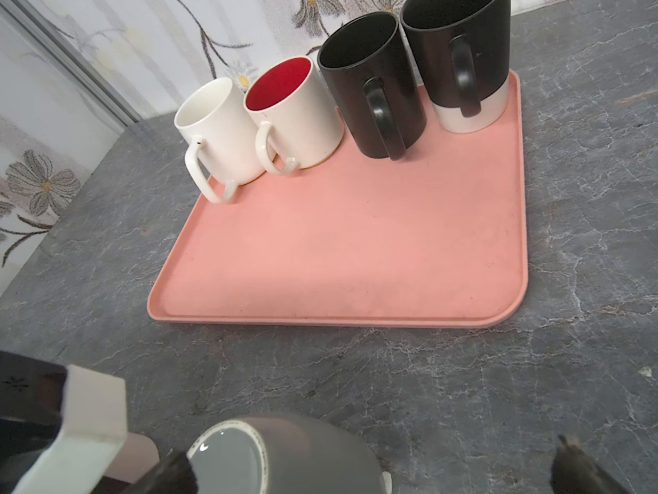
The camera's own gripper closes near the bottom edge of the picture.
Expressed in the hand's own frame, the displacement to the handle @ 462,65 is 7.0 centimetres to the right, 9.1 centimetres up and 23.7 centimetres forward.
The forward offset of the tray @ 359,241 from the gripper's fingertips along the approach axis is 24.4 centimetres.
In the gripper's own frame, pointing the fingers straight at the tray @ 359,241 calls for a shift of 0.7 centimetres to the left and 4.3 centimetres down.
